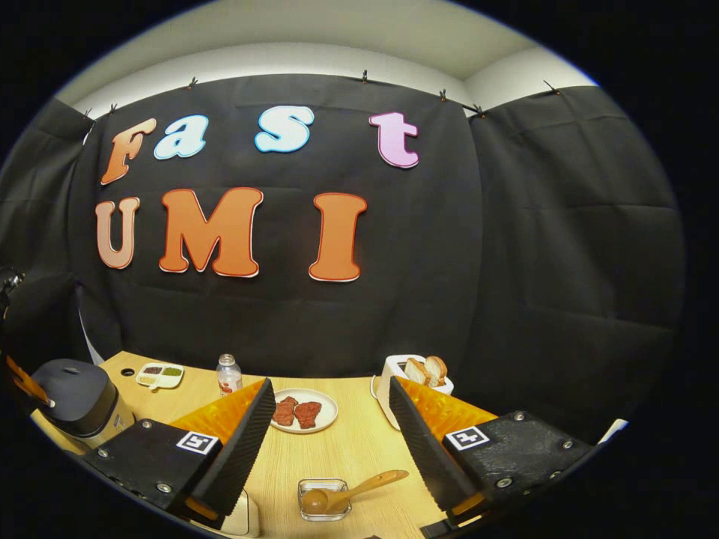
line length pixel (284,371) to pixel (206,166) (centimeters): 84.3
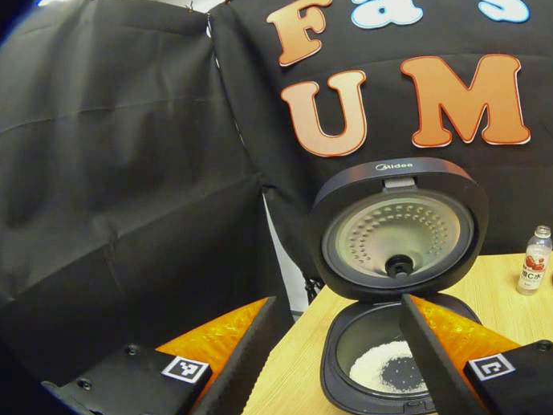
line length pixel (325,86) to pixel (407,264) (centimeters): 73.5
